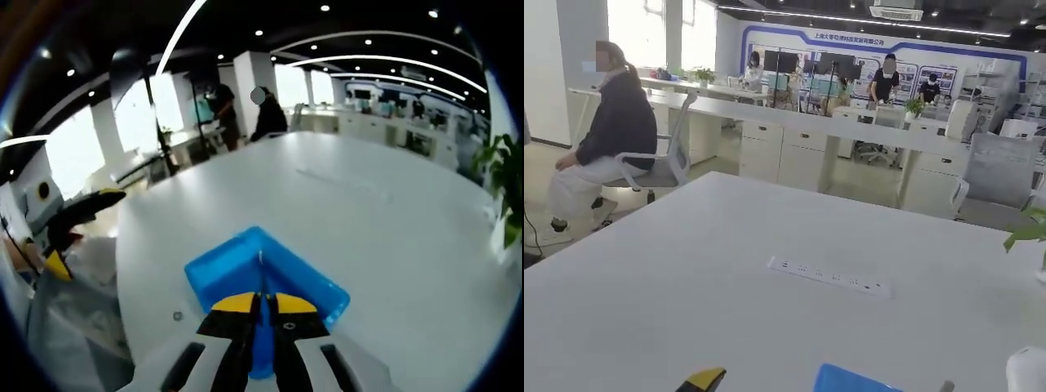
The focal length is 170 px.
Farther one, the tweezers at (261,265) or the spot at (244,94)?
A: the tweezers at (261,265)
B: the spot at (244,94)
B
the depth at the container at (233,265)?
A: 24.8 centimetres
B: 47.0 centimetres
A
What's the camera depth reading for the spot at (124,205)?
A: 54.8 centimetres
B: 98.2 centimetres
A
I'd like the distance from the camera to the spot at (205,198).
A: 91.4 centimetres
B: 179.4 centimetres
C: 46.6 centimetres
C
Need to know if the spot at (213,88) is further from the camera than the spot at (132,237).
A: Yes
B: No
A
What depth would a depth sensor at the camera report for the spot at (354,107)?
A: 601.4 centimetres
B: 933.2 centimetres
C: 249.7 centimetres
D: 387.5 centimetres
D
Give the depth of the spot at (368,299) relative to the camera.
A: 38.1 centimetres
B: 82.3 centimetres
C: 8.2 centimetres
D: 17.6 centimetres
D
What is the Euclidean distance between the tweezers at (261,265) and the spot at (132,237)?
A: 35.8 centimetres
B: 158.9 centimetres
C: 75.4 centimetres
A
